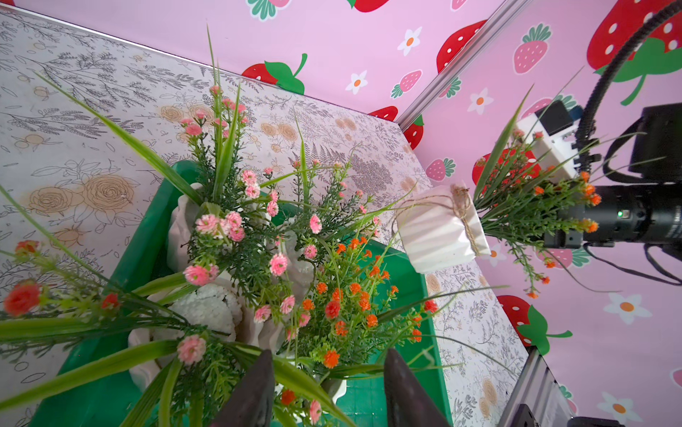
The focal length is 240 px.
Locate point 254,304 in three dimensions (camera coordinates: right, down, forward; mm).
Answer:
(-48, 47, 129)

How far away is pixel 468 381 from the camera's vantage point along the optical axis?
41.9 cm

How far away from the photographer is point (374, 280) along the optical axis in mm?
199

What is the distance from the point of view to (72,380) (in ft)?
0.29

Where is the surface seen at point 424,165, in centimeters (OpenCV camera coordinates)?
(27.6, -14.7, 81.8)

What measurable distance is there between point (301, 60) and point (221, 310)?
19.50 inches

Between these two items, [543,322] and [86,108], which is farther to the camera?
[543,322]

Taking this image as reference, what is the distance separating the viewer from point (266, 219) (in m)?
0.17

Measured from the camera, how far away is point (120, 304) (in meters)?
0.13

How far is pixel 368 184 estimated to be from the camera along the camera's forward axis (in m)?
0.52

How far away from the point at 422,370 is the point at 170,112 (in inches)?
18.64

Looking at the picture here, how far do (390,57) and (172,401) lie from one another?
71.1 cm

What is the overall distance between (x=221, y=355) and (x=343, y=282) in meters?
0.09

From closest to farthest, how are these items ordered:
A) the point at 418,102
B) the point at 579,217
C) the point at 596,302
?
the point at 579,217
the point at 596,302
the point at 418,102

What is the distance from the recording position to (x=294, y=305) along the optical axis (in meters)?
0.13

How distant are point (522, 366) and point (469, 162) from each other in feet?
1.63

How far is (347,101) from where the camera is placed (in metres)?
0.67

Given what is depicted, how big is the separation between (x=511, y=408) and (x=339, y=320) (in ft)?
1.69

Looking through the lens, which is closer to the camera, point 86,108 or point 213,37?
point 86,108

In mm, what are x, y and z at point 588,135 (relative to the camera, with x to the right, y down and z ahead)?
(234, -69, 239)

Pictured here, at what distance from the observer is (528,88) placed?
0.63m

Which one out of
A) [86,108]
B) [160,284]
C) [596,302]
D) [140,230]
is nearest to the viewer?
[160,284]

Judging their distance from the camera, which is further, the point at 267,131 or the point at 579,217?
the point at 267,131
